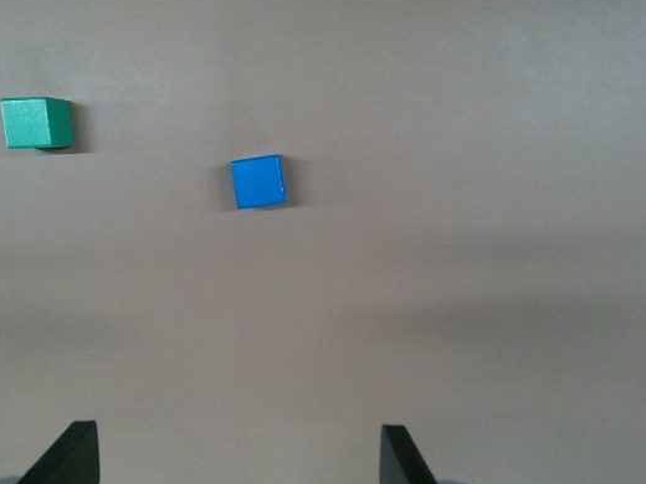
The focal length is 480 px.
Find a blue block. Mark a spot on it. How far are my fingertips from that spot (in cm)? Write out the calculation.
Where the fingertips would meet: at (244, 436), depth ≈ 16.4 cm
Blue block: at (256, 183), depth ≈ 50.0 cm
Ahead = object depth − fingertip depth = 50.0 − 16.4 = 33.6 cm
Right of the fingertips ≈ -1.0 cm
Down from the fingertips ≈ -14.1 cm
Total distance = √(ahead² + right² + down²) = √(33.6² + (-1.0)² + (-14.1)²) = 36.5 cm
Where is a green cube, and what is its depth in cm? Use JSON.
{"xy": [36, 123], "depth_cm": 48.7}
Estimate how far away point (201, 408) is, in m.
0.614
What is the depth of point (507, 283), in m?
0.556
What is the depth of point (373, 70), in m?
0.508
